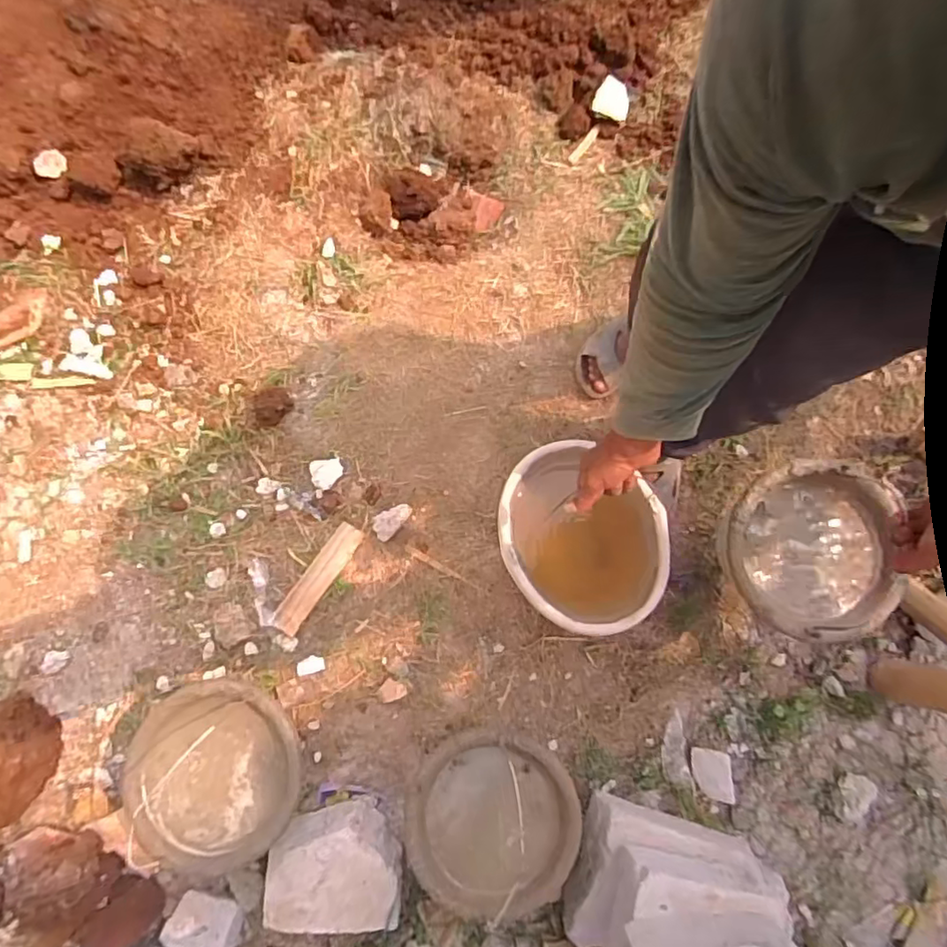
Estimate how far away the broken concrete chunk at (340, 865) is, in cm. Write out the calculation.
Edge pixels: (356, 796), (356, 934)
Real size: about 21.8 cm
Size in the image = 934 - 796 = 138 px
Focal length: about 610 px
Distance from the camera = focal length * real size / size in the image = 610 * 21.8 / 138 = 96.4 cm
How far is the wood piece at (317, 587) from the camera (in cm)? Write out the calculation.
Edge pixels: (355, 527), (279, 631)
Real size: about 23.1 cm
Size in the image = sqrt((355 - 279)^2 + (631 - 527)^2) = 129 px
Distance from the camera = focal length * real size / size in the image = 610 * 23.1 / 129 = 109.2 cm
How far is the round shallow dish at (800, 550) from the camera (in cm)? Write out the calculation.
Edge pixels: (718, 550), (893, 550)
Real size: about 24.8 cm
Size in the image = 893 - 718 = 175 px
Distance from the camera = focal length * real size / size in the image = 610 * 24.8 / 175 = 86.4 cm
